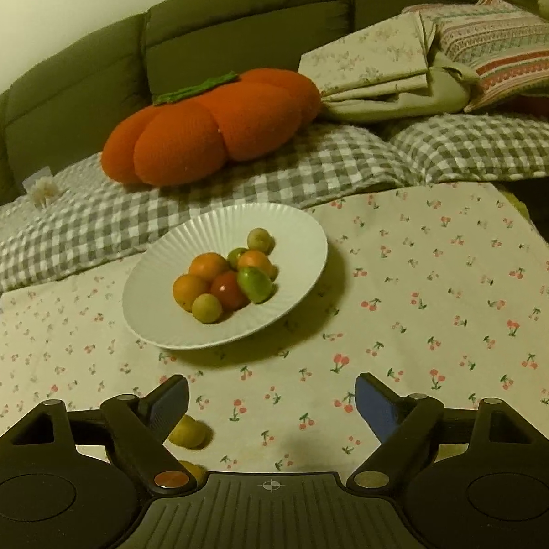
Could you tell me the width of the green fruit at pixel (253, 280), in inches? 1.0 inches.
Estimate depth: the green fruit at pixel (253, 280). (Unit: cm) 29.3 centimeters.
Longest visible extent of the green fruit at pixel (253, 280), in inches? 1.4 inches.
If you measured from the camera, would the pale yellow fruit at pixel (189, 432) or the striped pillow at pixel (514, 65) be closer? The pale yellow fruit.
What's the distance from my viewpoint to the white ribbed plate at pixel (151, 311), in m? 0.319 meters.
